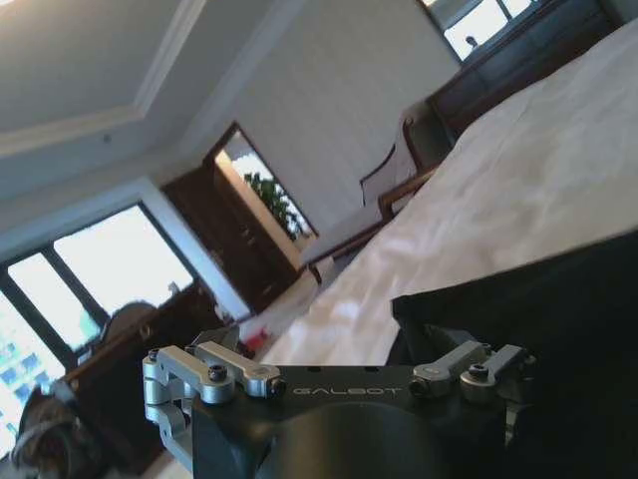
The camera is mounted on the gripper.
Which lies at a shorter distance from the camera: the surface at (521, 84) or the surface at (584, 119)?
The surface at (584, 119)
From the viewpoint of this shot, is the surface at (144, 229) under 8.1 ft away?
No
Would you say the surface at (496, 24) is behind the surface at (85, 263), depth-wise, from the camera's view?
No
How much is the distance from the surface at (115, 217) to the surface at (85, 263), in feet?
Approx. 2.2 ft
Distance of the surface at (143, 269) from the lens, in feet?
Approx. 15.1 ft
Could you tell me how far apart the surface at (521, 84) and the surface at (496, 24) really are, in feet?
Approx. 2.1 ft
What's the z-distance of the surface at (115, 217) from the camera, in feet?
Approx. 15.1 ft
